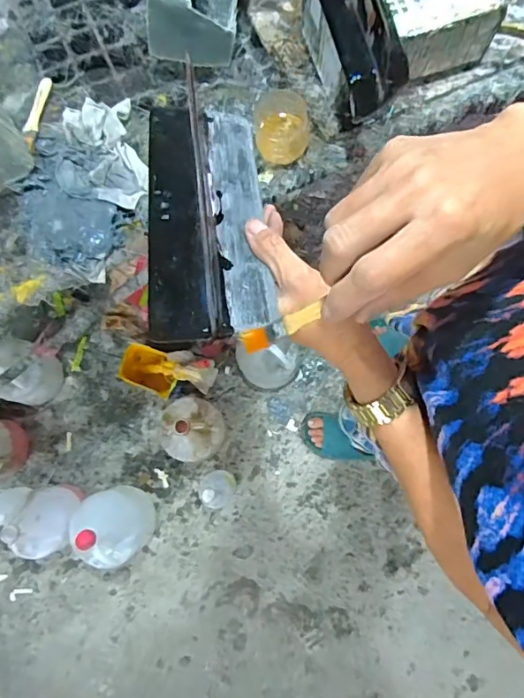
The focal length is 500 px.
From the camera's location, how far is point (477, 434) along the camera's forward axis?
28.5 cm

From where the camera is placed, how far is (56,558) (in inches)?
51.81

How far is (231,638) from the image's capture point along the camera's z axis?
1.27 meters

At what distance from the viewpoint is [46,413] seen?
138.9 centimetres

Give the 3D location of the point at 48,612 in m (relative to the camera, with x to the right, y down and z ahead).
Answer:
(-0.550, 0.672, 1.293)

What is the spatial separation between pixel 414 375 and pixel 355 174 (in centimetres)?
45.7

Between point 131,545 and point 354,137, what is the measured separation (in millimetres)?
982

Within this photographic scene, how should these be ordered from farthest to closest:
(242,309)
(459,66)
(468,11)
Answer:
(459,66) → (468,11) → (242,309)

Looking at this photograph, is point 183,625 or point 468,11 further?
point 183,625

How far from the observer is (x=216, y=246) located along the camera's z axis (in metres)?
0.37

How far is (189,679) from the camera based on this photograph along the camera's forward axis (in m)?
1.24

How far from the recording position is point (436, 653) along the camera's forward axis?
50.10 inches

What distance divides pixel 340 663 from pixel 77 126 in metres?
1.31

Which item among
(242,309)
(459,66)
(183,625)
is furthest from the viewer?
(183,625)

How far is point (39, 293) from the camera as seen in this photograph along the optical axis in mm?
716

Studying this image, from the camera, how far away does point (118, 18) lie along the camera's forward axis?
81.0cm

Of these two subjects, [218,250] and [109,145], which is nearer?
[218,250]

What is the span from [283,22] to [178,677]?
1424mm

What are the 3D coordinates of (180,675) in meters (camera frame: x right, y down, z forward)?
(-0.200, 0.791, 1.241)

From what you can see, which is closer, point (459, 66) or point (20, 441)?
point (459, 66)

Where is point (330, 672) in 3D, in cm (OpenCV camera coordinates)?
(16.4, 78.3, 124.8)

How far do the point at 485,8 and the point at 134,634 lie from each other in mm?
1470

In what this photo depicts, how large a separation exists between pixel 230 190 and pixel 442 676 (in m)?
1.35
